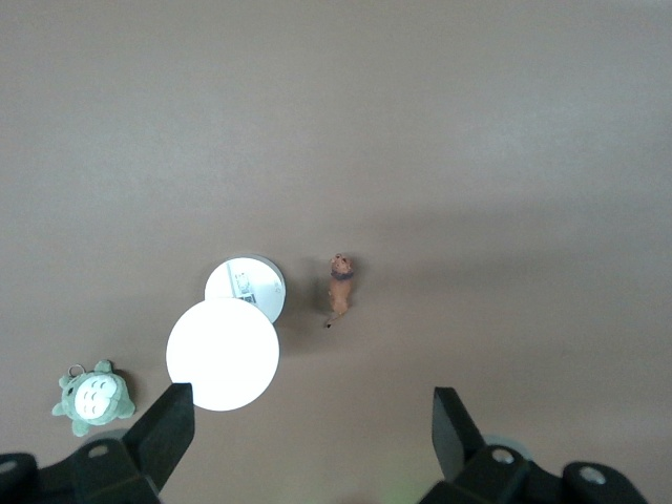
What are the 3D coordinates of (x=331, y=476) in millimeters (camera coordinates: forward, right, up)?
(705, -14, -383)

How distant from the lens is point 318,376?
26.50 inches

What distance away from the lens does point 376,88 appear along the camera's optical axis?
0.602 meters

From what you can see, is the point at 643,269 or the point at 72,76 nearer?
the point at 72,76

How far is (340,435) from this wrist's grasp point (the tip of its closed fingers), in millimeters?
582

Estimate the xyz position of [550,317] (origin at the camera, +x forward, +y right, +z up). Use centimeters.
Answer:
(68.4, 35.7, -10.3)

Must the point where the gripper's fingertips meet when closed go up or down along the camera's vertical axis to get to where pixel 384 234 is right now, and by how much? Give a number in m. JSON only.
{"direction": "up", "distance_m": 0.097}

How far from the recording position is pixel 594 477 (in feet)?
0.308

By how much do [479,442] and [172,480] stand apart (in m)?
0.734

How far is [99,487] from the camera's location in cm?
9.0

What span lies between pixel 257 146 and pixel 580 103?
502 millimetres

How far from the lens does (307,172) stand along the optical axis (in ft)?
2.021

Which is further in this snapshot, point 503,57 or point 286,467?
point 286,467

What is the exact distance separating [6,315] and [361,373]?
56.0cm

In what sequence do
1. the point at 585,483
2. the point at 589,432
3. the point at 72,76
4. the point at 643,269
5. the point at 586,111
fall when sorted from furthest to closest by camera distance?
the point at 589,432, the point at 643,269, the point at 586,111, the point at 72,76, the point at 585,483

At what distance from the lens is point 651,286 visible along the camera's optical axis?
0.688 meters

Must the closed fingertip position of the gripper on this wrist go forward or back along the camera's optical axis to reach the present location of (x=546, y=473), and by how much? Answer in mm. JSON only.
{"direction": "back", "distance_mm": 57}

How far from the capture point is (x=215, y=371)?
42.6 cm

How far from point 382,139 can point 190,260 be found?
0.348 meters

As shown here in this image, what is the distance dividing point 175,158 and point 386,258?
1.160ft

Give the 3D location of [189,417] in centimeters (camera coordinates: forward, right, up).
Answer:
(14.8, -5.5, -5.9)

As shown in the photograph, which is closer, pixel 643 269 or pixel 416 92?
pixel 416 92

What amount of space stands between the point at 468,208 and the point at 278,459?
1.727ft

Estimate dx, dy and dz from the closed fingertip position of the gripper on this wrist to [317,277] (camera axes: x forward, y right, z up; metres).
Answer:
(0.481, -0.024, 0.029)

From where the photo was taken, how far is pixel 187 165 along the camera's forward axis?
0.602 metres

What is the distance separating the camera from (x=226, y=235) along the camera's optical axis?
0.623 meters

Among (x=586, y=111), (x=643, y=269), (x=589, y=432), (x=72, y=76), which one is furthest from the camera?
(x=589, y=432)
